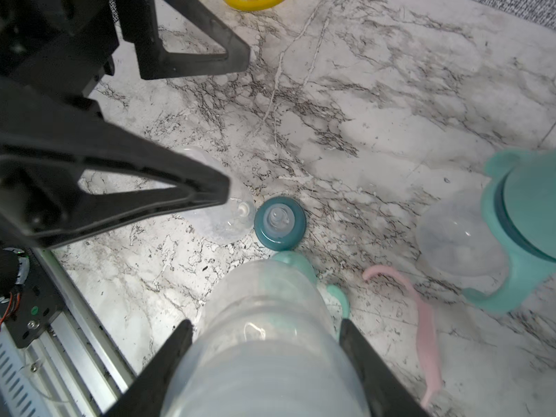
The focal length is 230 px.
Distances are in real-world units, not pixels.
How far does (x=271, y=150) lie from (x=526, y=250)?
275 millimetres

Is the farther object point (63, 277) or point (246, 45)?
point (63, 277)

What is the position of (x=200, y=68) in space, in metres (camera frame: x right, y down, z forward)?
(-0.052, -0.087, 0.151)

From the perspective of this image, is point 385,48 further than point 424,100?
Yes

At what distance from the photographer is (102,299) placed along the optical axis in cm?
31.0

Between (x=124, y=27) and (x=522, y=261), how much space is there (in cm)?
29.2

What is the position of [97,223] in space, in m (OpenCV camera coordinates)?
(-0.074, 0.006, 0.092)

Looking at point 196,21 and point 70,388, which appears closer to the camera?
point 196,21

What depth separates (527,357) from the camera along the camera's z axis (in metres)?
0.257

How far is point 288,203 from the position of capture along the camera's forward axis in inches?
11.91

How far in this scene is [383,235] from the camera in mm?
302

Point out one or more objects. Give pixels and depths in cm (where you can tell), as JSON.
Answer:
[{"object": "marble tabletop", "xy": [375, 108], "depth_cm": 35.2}, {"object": "pink looped handle", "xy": [422, 324], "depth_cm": 27.2}, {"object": "round teal nipple collar", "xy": [280, 224], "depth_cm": 28.8}, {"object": "small clear plastic bottle", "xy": [266, 364]}]

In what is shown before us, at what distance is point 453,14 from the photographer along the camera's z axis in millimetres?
385

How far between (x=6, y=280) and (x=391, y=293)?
0.502m

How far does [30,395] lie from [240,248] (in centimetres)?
31.2

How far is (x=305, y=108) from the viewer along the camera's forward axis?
363 millimetres

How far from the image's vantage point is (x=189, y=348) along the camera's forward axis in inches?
3.22

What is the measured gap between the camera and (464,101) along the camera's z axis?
1.123ft
